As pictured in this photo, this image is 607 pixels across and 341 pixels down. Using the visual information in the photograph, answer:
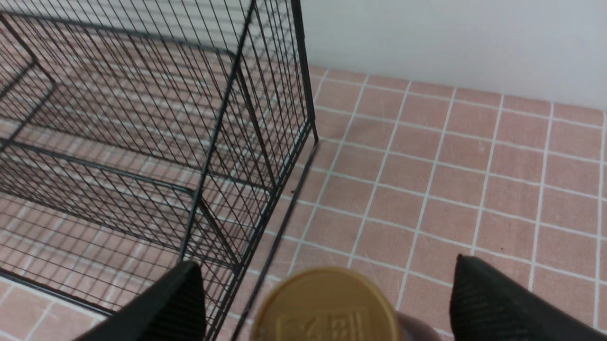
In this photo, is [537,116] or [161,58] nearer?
[537,116]

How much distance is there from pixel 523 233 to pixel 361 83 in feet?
0.823

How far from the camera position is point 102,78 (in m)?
0.596

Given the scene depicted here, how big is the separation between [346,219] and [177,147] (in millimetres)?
222

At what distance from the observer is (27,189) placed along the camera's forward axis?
0.504 meters

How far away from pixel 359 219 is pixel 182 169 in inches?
8.21

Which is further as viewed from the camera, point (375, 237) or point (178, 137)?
point (178, 137)

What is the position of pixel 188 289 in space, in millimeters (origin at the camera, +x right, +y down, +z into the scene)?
(-30, 27, 105)

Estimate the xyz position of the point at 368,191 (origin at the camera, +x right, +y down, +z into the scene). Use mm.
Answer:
(57, 13, 440)

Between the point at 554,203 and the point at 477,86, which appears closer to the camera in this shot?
the point at 554,203

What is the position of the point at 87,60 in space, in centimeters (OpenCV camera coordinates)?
(-33.1, -17.3, 63.5)

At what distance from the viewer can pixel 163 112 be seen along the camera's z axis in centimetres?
54.3

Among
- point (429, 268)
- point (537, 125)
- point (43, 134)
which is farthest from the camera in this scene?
point (43, 134)

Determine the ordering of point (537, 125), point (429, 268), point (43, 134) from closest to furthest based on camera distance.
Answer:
point (429, 268)
point (537, 125)
point (43, 134)

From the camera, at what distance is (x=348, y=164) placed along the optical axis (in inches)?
18.18

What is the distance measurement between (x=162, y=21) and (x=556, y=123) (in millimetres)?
511

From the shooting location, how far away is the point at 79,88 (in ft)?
1.945

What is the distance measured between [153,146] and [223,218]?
13.8 centimetres

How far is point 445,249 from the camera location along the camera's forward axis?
0.395 m

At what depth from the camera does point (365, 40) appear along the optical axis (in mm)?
487

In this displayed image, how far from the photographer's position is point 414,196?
43.0cm

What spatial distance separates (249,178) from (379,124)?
15.9 centimetres

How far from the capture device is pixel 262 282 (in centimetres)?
39.8
